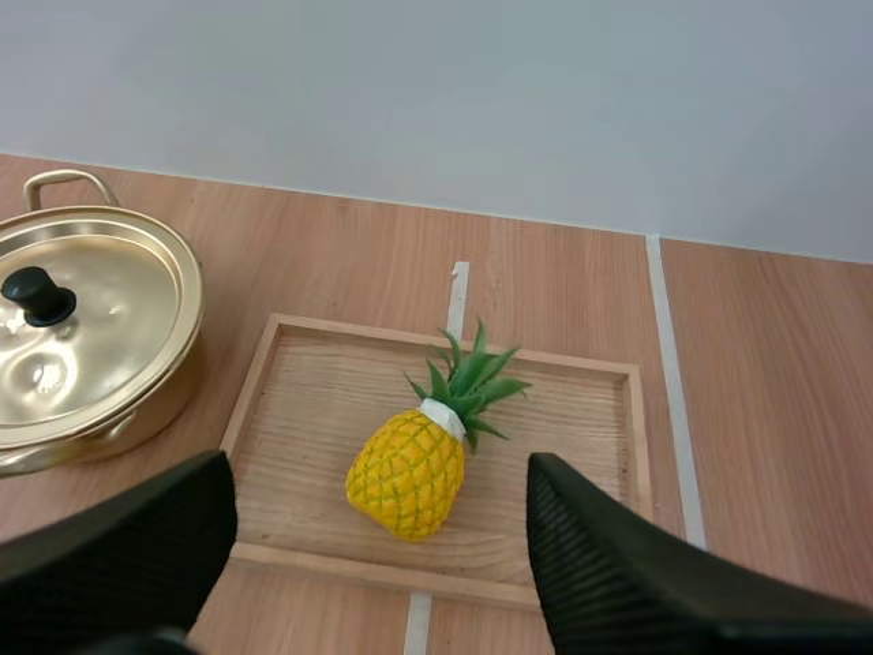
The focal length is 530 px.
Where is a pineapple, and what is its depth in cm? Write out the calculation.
Location: (404, 478)
Endpoints: (373, 519), (493, 355)
Apparent size = sqrt((493 - 373)**2 + (519 - 355)**2) = 203 px
Actual size ~ 11.2 cm
Distance = focal length * actual size / apparent size = 530 * 11.2 / 203 = 29.2 cm
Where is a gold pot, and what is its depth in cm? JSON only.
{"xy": [101, 303], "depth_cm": 30.8}
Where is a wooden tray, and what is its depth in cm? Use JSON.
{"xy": [325, 382], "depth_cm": 36.1}
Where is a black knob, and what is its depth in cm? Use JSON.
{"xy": [47, 303], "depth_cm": 28.8}
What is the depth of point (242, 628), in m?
0.29
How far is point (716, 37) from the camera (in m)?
0.32
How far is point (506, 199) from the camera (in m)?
0.46
